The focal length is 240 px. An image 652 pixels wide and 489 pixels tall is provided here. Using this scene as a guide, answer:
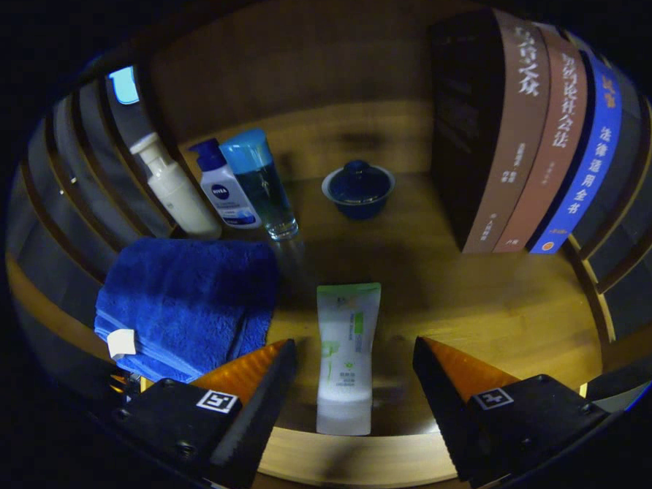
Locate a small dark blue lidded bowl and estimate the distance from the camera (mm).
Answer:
(358, 188), 230 mm

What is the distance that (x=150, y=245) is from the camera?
0.639 ft

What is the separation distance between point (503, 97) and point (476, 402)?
0.171 meters

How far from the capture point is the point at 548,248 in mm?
166

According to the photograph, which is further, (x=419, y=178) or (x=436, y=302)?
(x=419, y=178)

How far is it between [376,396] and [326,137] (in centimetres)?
31.7

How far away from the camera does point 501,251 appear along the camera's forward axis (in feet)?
0.626

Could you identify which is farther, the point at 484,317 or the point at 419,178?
the point at 419,178

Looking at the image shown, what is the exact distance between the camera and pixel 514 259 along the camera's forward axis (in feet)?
0.601

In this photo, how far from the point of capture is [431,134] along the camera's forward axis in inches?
9.80

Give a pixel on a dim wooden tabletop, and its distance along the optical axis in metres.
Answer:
[503,307], 0.155 metres

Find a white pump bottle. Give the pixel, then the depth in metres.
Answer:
[175,190], 0.216 metres

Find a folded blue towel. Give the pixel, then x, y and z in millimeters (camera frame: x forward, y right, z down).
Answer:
(186, 303), at (153, -107, 49)

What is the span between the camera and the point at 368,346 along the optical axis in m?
0.160

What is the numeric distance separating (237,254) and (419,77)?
281mm

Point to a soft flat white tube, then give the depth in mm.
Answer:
(345, 354), 156 mm

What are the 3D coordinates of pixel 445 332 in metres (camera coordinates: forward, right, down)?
(0.157, 0.091, 0.079)

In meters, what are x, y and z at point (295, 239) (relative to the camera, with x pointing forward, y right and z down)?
(0.262, -0.034, -0.007)

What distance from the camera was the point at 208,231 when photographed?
28.0 centimetres

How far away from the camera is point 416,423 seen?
4.38 inches

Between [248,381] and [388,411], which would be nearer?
[248,381]

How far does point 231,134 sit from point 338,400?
35.5 cm

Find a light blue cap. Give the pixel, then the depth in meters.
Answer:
[248,152], 0.168 meters
